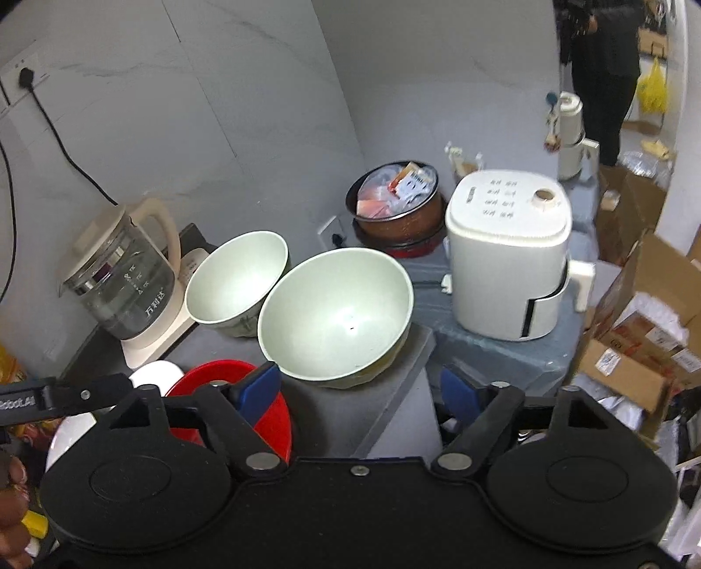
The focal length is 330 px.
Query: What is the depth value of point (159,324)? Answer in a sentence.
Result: Point (159,324) is at a depth of 390 mm.
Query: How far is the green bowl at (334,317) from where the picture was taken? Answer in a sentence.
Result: The picture puts the green bowl at (334,317) at a depth of 343 mm.
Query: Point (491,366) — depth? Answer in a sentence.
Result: Point (491,366) lies at roughly 545 mm from the camera.
